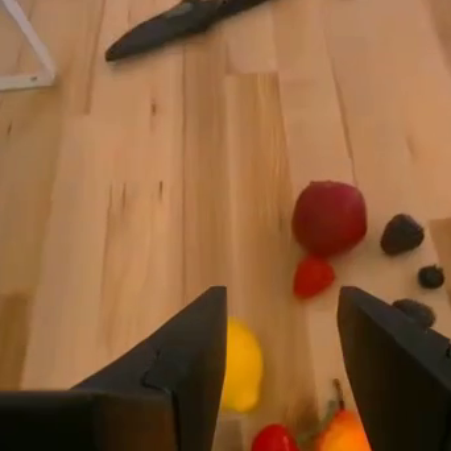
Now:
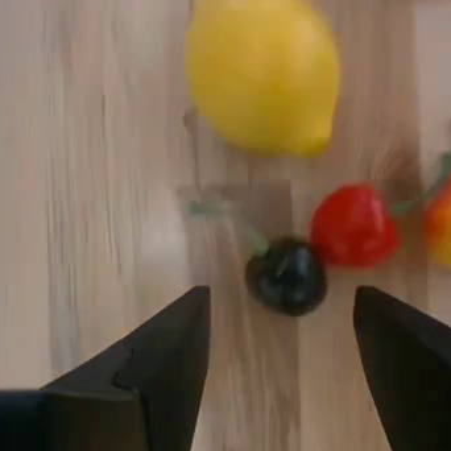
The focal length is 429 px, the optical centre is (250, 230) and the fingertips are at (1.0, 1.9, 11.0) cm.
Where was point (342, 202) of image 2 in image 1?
[266, 437]
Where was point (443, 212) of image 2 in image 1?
[321, 444]
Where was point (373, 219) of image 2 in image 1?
[285, 449]
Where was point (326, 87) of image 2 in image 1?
[254, 374]
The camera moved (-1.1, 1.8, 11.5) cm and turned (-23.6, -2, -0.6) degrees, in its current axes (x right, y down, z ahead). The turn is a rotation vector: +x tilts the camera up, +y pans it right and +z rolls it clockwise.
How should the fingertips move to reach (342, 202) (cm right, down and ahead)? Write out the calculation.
Same point in image 1: (266, 437)
Lens distortion: small
With the camera's turn undone = (266, 437) rotated by (23.6, 2, 0.6) degrees = (278, 247)
Shift in x = 278 − 342 = -64 px
Pixels from centre = 278 − 250 = 28 px
Depth = (focal length × move right − pixels from centre × move ahead) / shift = (429 × (-1.1) − 28 × 11.5) / (-64) = (-471.9 − 322) / (-64) = -793.9 / (-64) = 12.4 cm
Right of the camera = (x − centre x) × depth / focal length = (342 − 250) × 12.4 / 429 = 2.7 cm
Down from the camera = (y − centre y) × depth / focal length = (202 − 230) × 12.4 / 429 = -0.8 cm
Offset = (right, down, depth) − fingertips = (2.7, -0.8, 12.4) − (1.0, 1.9, 11.0) = (1.7, -2.7, 1.4) cm
Would closing now pinch that exact spot? no
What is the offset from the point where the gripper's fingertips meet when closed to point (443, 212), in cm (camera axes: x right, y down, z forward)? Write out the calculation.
Same point in image 1: (321, 444)
Lens distortion: small
With the camera's turn undone = (321, 444) rotated by (23.6, 2, 0.6) degrees = (327, 253)
Shift in x = 327 − 443 = -116 px
Pixels from centre = 327 − 250 = 77 px
Depth = (focal length × move right − pixels from centre × move ahead) / shift = (429 × (-1.1) − 77 × 11.5) / (-116) = (-471.9 − 885.5) / (-116) = -1357.4 / (-116) = 11.7 cm
Right of the camera = (x − centre x) × depth / focal length = (443 − 250) × 11.7 / 429 = 5.3 cm
Down from the camera = (y − centre y) × depth / focal length = (212 − 230) × 11.7 / 429 = -0.5 cm
Offset = (right, down, depth) − fingertips = (5.3, -0.5, 11.7) − (1.0, 1.9, 11.0) = (4.3, -2.4, 0.7) cm
Would closing now pinch that exact spot? no
